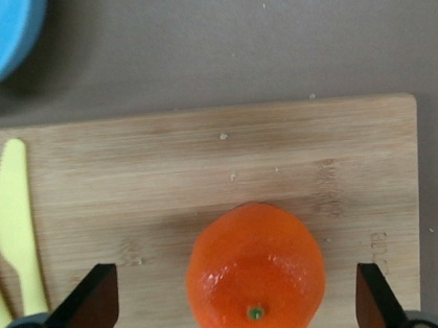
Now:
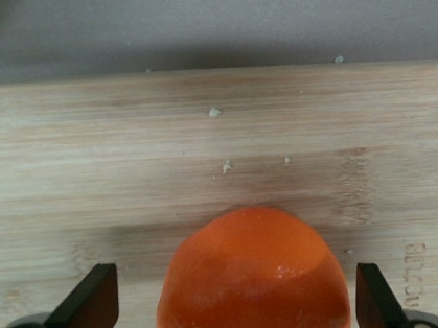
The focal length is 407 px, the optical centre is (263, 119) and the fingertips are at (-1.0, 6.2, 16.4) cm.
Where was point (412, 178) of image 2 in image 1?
[370, 180]
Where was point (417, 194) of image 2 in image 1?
[375, 193]
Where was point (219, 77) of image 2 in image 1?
[226, 111]
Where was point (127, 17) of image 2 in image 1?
[160, 72]
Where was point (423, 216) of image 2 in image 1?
[382, 210]
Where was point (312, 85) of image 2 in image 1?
[291, 114]
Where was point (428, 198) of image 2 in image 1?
[384, 196]
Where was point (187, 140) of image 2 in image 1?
[204, 157]
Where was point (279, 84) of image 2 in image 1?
[269, 114]
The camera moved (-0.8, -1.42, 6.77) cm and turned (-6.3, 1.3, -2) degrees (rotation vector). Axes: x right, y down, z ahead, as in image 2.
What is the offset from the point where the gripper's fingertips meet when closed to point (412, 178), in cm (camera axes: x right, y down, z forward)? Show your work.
Same point in image 1: (370, 180)
Lens distortion: small
Corrected for the turn = (370, 180) rotated by (6.3, -1.3, 2) degrees = (358, 138)
Parallax in x = 358 - 412 = -54 px
Pixels from centre = 358 - 263 = 95 px
Depth = (focal length * move right - pixels from centre * move ahead) / parallax = (407 * (-0.8) - 95 * 6.77) / (-54) = (-325.6 - 643.15) / (-54) = -968.75 / (-54) = 17.9 cm
Right of the camera = (x - centre x) * depth / focal length = (412 - 263) * 17.9 / 407 = 6.6 cm
Down from the camera = (y - centre y) * depth / focal length = (178 - 119) * 17.9 / 407 = 2.6 cm
From the fingertips = (right, down, depth) - fingertips = (6.6, 2.6, 17.9) - (-1.0, 6.2, 16.4) = (7.6, -3.6, 1.5) cm
Between the fingers? no
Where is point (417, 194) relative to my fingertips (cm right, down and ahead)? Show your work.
Same point in image 1: (375, 193)
Lens distortion: small
Corrected for the turn = (375, 193) rotated by (6.3, -1.3, 2) degrees = (362, 151)
Parallax in x = 362 - 417 = -55 px
Pixels from centre = 362 - 263 = 99 px
Depth = (focal length * move right - pixels from centre * move ahead) / parallax = (407 * (-0.8) - 99 * 6.77) / (-55) = (-325.6 - 670.23) / (-55) = -995.83 / (-55) = 18.1 cm
Right of the camera = (x - centre x) * depth / focal length = (417 - 263) * 18.1 / 407 = 6.8 cm
Down from the camera = (y - centre y) * depth / focal length = (194 - 119) * 18.1 / 407 = 3.3 cm
From the fingertips = (right, down, depth) - fingertips = (6.8, 3.3, 18.1) - (-1.0, 6.2, 16.4) = (7.8, -2.9, 1.7) cm
Between the fingers? no
